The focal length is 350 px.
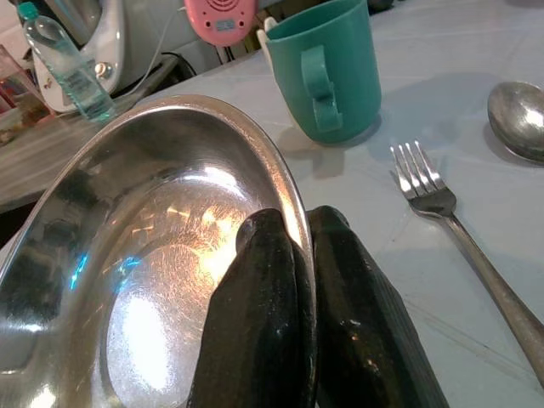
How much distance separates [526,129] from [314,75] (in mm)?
118

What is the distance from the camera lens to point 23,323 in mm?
156

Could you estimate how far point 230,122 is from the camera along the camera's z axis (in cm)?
11.0

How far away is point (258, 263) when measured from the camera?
0.224 ft

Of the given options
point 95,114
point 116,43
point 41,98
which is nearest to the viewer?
point 95,114

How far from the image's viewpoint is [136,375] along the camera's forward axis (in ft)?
0.445

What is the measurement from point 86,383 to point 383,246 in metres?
0.151

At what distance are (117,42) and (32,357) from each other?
804 millimetres

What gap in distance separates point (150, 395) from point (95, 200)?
3.70 inches

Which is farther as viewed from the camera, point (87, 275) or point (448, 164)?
point (448, 164)

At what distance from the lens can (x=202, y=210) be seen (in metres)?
0.147

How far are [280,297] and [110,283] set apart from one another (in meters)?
0.134

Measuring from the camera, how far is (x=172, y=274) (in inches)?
5.68

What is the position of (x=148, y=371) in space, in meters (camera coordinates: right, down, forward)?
(-0.048, 0.067, 0.132)

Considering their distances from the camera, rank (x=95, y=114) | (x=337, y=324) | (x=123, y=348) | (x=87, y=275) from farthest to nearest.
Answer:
(x=95, y=114) > (x=87, y=275) > (x=123, y=348) > (x=337, y=324)

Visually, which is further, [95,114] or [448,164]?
[95,114]

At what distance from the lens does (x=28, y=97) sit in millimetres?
997

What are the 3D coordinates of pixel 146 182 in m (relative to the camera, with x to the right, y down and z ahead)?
(-0.061, -0.008, 0.168)

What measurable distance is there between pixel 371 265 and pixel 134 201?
136 millimetres

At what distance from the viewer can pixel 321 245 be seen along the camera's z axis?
2.94 inches

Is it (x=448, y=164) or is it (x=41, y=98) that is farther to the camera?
(x=41, y=98)

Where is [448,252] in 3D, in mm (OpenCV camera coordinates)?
(82, 26, 161)

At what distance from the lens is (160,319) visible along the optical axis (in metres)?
0.139
